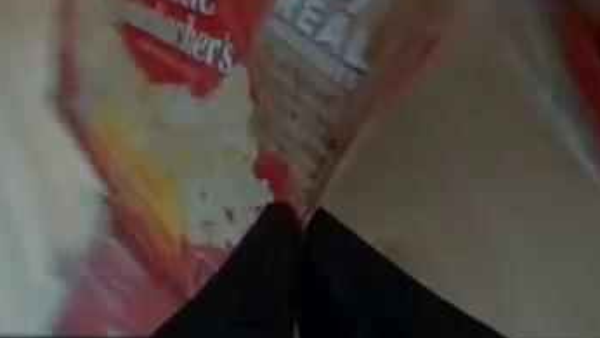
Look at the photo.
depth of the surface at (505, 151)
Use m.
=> 0.147 m
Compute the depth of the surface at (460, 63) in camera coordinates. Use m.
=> 0.148 m
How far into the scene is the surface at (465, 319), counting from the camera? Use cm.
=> 6.7 cm
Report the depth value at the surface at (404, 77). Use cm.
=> 15.1 cm
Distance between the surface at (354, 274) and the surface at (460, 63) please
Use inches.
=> 3.5 in
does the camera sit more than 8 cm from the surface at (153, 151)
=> yes
